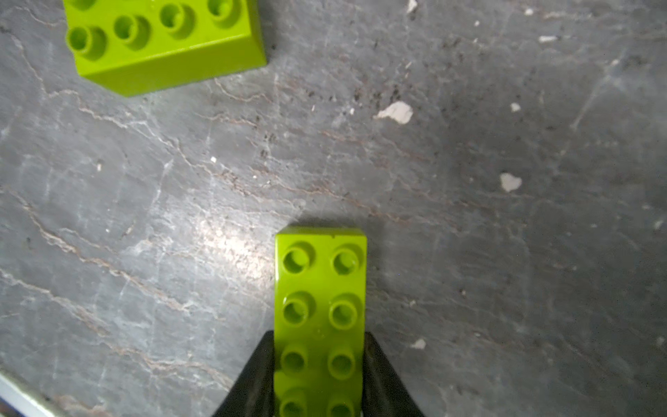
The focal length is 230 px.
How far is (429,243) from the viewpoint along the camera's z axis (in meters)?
0.10

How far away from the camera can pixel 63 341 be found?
4.28 inches

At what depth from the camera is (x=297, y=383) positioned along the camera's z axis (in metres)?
0.08

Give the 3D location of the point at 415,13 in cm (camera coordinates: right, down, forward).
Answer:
(3.8, -7.2, 9.1)

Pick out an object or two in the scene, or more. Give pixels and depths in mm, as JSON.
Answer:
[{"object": "grey stone tabletop", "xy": [469, 216], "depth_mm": 94}]

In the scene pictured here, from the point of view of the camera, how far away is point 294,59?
0.10 meters

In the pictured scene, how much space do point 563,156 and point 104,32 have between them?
174 mm

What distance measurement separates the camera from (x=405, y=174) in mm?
95

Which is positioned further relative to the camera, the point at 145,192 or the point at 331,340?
the point at 145,192

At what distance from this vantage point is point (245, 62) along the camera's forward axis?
0.297ft

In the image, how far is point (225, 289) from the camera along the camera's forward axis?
10.2 centimetres

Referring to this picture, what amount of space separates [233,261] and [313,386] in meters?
0.05

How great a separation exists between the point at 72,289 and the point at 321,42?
0.15m

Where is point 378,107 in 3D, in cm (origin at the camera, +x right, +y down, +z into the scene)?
(2.4, -3.8, 9.4)

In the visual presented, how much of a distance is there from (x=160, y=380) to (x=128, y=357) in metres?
0.02

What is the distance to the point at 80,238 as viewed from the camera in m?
0.10

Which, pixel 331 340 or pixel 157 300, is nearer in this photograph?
pixel 331 340
